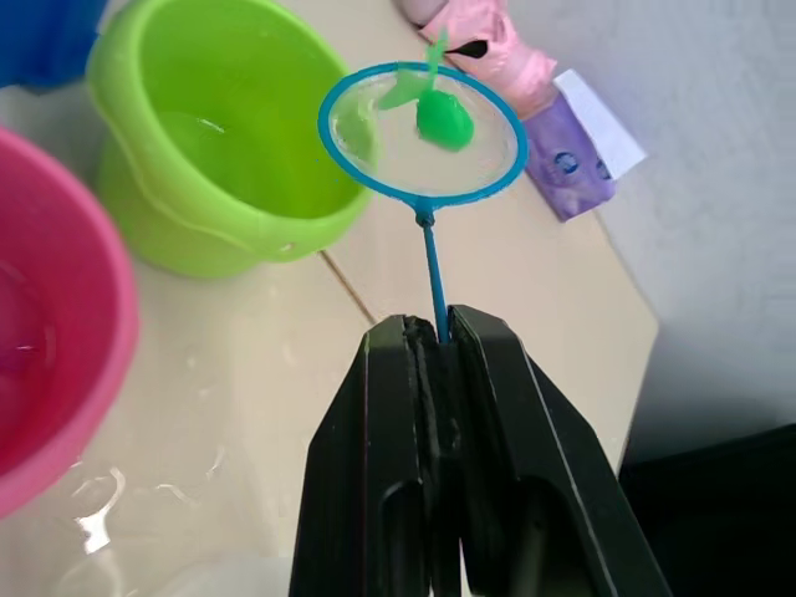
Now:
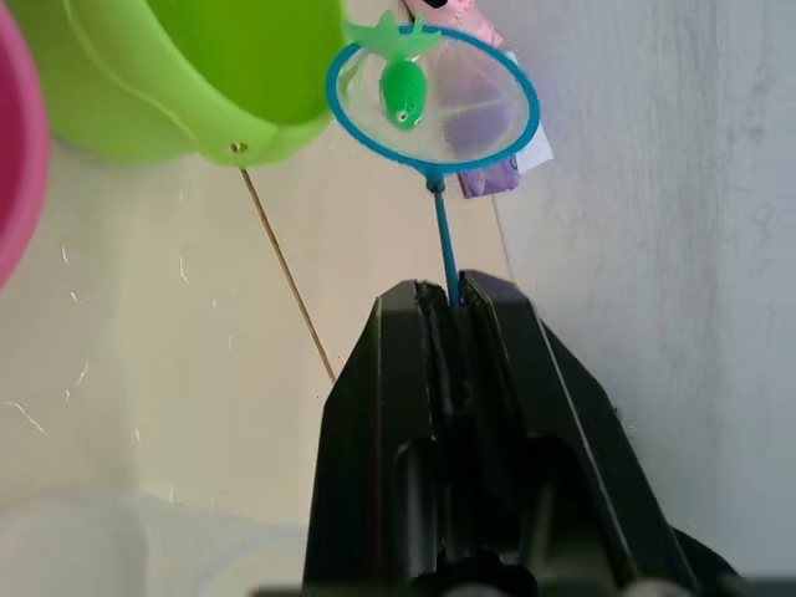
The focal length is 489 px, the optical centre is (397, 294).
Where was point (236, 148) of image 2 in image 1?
[287, 247]
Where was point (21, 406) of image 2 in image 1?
[174, 489]
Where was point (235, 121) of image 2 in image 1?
[282, 224]
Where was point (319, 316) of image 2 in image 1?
hidden
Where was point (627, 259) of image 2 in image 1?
[771, 239]
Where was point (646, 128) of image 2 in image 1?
[748, 95]
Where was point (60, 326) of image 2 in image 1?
[194, 419]
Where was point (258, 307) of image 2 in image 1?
hidden
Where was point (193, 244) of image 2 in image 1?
[292, 329]
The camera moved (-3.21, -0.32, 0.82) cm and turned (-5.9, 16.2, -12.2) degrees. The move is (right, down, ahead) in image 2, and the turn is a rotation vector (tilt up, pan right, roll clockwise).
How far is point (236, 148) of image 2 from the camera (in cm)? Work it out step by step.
In image 1: (287, 247)
Lens distortion: small
Without the rotation = (287, 247) rotated by (5.9, -16.2, 12.2) degrees = (145, 146)
Parallax in x = 145 - 236 = -91 px
Pixels from centre = 145 - 397 = -252 px
Depth = (focal length × move right - pixels from centre × move ahead) / parallax = (489 × (-3.21) - (-252) × 0.82) / (-91) = (-1569.69 - (-206.64)) / (-91) = -1363.05 / (-91) = 15.0 cm
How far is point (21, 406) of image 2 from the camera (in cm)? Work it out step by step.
In image 1: (174, 489)
Lens distortion: small
Without the rotation = (174, 489) rotated by (5.9, -16.2, 12.2) degrees = (-52, 391)
Parallax in x = -52 - 21 = -73 px
Pixels from centre = -52 - 397 = -449 px
Depth = (focal length × move right - pixels from centre × move ahead) / parallax = (489 × (-3.21) - (-449) × 0.82) / (-73) = (-1569.69 - (-368.18)) / (-73) = -1201.51 / (-73) = 16.5 cm
